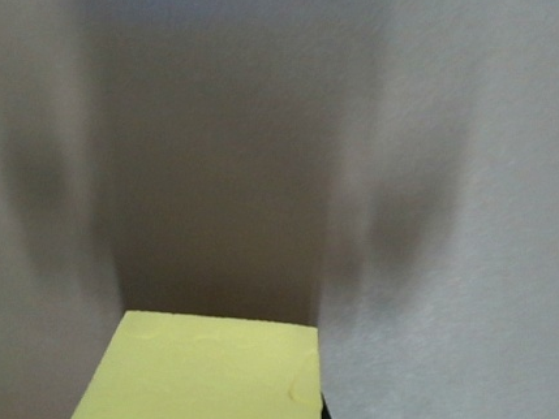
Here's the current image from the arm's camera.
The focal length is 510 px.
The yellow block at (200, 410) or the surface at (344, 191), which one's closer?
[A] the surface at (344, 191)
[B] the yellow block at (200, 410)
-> B
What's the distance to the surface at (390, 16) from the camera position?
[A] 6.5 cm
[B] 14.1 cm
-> B
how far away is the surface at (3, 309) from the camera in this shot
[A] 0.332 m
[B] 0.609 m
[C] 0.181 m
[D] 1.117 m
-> C
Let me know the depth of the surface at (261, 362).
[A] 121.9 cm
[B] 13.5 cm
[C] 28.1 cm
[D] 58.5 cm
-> B
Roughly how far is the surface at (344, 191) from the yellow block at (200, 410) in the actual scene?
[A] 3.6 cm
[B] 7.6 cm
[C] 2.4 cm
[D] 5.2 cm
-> B
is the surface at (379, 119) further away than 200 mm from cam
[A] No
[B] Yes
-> A
